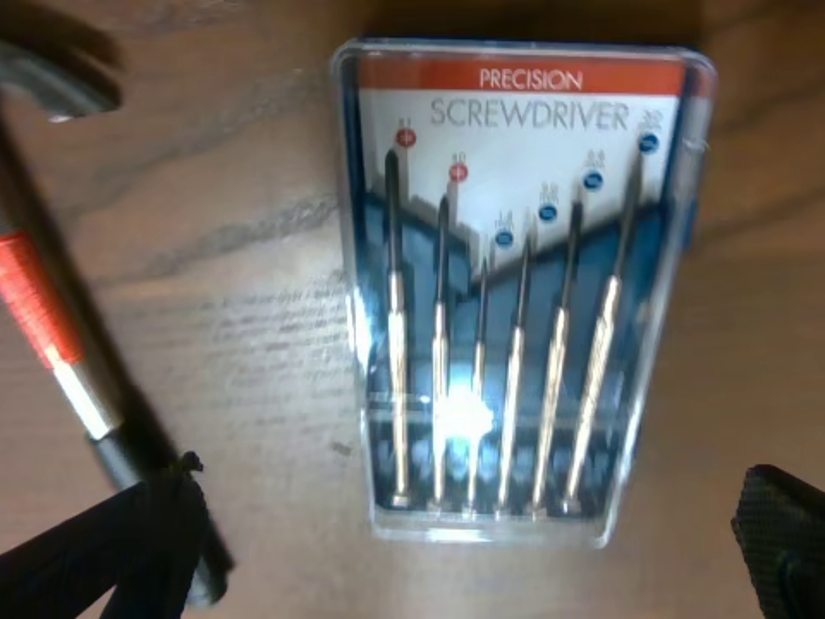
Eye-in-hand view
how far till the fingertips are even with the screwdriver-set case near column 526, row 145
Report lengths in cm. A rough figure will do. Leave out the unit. 5
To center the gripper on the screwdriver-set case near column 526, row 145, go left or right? right
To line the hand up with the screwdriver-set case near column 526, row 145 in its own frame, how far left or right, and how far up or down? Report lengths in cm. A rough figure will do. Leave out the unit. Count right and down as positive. (1, -5)
